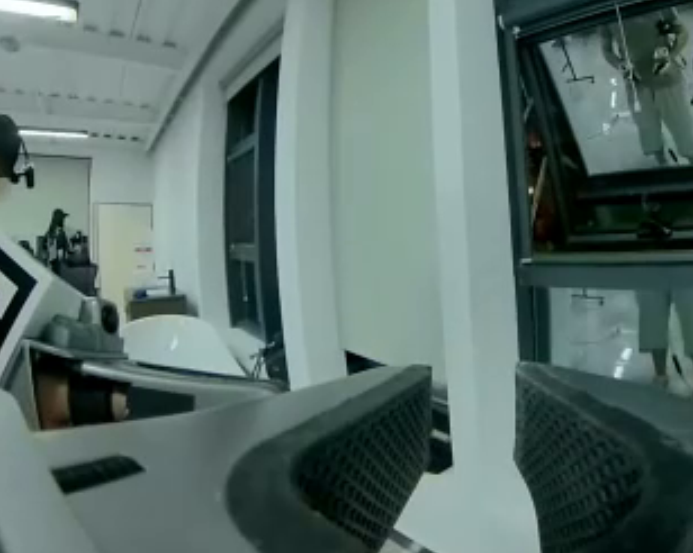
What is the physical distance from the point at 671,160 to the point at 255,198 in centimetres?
237.3

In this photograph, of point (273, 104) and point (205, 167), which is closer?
point (273, 104)

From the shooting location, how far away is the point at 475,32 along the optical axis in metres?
0.745

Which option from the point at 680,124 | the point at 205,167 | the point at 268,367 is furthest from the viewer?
the point at 205,167

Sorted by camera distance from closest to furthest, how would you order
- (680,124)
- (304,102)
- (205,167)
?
(680,124) → (304,102) → (205,167)

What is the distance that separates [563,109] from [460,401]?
1.195 metres

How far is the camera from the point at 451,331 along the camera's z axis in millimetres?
845

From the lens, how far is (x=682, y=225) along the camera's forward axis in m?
0.777

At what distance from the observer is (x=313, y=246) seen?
1550mm

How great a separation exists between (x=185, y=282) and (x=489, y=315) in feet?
10.202

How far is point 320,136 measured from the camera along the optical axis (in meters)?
1.521

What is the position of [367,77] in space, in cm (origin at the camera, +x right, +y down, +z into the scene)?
(4.6, -81.0, 127.3)

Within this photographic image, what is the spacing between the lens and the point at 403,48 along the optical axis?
1.085 meters

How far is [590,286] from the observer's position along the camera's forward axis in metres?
0.772

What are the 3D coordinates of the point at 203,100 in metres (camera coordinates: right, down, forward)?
(-1.333, -1.443, 2.814)

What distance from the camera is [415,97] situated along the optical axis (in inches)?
42.12

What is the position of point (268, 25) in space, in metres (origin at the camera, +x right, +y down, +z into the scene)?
(-0.644, -1.630, 2.013)

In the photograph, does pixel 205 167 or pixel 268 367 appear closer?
pixel 268 367

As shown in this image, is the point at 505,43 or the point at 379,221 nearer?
the point at 505,43

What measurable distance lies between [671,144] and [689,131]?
0.305 ft

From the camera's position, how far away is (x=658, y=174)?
0.944 metres

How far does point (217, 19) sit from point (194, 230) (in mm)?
1649

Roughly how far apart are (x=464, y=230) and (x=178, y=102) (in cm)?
387.0
